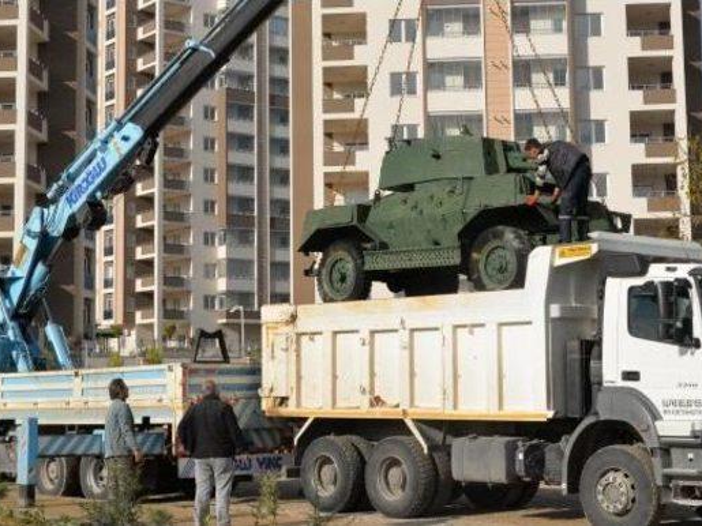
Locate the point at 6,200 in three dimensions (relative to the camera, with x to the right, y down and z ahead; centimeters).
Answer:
(-1576, -283, 5474)

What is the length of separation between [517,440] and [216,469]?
10.6 feet

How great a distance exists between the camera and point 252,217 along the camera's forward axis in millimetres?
79666

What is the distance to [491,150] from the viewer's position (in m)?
15.9

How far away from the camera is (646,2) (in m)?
53.7

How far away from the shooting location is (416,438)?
13.3 m

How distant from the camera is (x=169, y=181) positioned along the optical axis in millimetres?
77093

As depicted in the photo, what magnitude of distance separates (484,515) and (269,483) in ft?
12.6

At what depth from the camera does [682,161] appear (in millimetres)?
22894

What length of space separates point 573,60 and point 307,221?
37998mm

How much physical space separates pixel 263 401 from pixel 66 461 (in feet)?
11.0

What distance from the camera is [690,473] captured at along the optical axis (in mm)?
11034

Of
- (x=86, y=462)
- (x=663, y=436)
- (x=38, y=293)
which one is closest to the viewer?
(x=663, y=436)

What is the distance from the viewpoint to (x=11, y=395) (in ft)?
56.6

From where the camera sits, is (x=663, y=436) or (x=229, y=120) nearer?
(x=663, y=436)

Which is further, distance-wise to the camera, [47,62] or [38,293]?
[47,62]

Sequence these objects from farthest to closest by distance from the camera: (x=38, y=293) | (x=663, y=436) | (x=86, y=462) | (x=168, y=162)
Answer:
(x=168, y=162)
(x=38, y=293)
(x=86, y=462)
(x=663, y=436)

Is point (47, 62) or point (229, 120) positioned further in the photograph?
point (229, 120)

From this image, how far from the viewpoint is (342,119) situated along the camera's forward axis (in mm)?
53271

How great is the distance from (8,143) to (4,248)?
4.81 meters

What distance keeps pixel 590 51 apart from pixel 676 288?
4374 centimetres

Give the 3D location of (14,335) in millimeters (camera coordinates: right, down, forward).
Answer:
(-5455, 1182, 19408)

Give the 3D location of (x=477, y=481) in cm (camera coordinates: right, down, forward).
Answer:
(137, 236, 1279)
